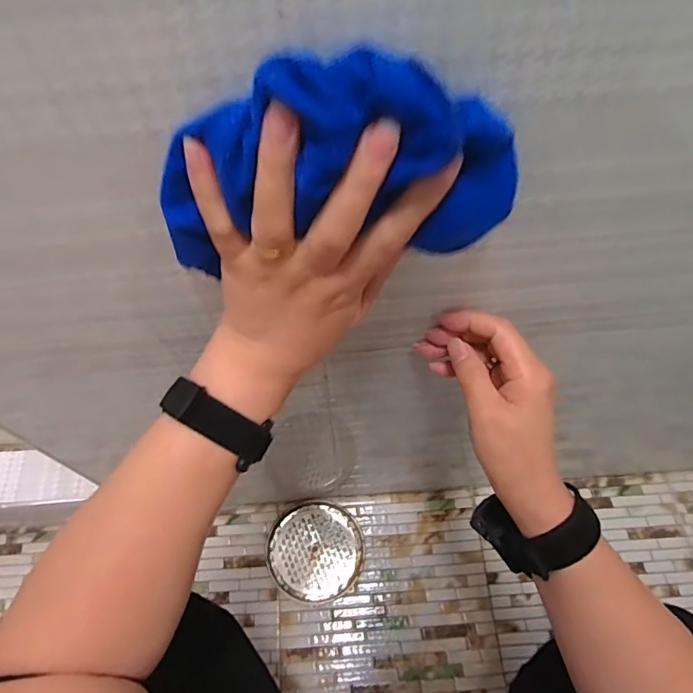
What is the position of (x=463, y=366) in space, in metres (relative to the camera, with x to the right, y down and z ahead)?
(0.078, 0.014, 0.347)

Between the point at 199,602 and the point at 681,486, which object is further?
the point at 681,486

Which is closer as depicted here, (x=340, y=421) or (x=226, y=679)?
(x=226, y=679)

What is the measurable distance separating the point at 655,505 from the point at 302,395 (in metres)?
0.563

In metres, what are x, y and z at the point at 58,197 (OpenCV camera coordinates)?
(-0.136, -0.069, 0.243)

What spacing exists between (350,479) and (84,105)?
67.5 centimetres

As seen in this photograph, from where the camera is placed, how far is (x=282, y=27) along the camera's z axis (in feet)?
0.620

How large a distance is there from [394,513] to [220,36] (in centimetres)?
70.1

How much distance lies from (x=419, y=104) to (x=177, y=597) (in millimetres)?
275

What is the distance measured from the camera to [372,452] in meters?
0.813

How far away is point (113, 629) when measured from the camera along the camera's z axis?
246 millimetres

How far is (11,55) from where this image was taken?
18.8cm

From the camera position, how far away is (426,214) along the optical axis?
0.773 feet

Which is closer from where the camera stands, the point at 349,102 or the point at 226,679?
the point at 349,102

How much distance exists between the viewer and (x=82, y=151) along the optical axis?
0.224 m

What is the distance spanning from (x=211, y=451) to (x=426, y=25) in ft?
0.726

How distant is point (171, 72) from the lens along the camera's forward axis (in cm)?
20.0

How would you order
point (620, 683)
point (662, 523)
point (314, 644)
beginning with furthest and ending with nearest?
point (662, 523), point (314, 644), point (620, 683)

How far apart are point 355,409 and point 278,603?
31.3 centimetres

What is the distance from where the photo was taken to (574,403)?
0.801 metres

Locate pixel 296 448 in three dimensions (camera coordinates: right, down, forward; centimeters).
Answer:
(-8.2, 16.7, 81.8)

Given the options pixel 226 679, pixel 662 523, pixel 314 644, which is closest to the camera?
pixel 226 679

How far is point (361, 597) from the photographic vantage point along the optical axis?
28.24 inches
